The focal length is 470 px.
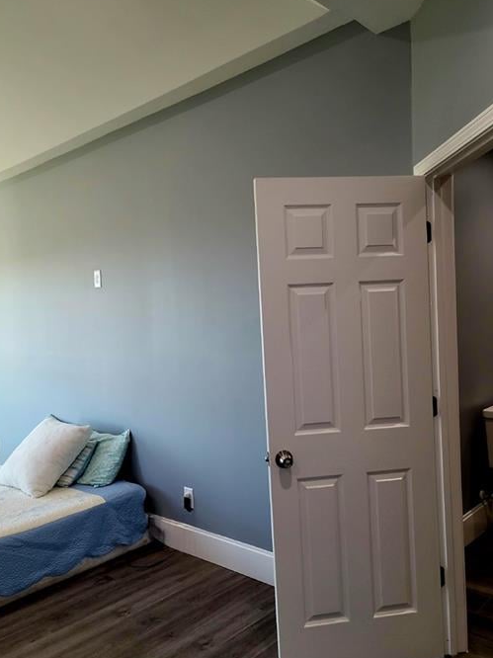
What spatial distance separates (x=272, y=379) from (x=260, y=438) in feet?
2.80

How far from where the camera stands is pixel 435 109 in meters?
1.86

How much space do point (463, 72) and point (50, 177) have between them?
10.5ft

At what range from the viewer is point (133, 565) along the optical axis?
112 inches

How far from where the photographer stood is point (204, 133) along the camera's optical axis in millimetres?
2792

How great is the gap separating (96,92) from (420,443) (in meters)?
2.58

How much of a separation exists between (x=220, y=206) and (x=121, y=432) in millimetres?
1746

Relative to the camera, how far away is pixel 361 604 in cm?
186

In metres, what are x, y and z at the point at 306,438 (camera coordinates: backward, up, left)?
(-1.84, -0.43, -0.24)

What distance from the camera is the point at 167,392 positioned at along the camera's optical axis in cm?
304

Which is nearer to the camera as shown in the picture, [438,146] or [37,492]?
[438,146]

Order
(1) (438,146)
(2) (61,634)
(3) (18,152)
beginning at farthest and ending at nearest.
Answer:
(3) (18,152) > (2) (61,634) > (1) (438,146)

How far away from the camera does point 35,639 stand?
2178 mm

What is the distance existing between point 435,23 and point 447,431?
1.59m

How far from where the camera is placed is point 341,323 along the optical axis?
6.12 ft

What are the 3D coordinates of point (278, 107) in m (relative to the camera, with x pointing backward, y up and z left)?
(-2.48, 1.15, -0.16)

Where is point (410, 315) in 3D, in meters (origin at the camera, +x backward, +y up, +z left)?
(-1.90, 0.05, -0.66)

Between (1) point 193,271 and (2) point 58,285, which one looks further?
(2) point 58,285

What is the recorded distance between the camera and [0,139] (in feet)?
11.1

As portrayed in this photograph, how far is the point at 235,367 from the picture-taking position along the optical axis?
8.78 ft

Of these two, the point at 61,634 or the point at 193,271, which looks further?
the point at 193,271

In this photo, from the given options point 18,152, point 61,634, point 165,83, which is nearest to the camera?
point 61,634

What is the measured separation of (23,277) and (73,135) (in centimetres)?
141
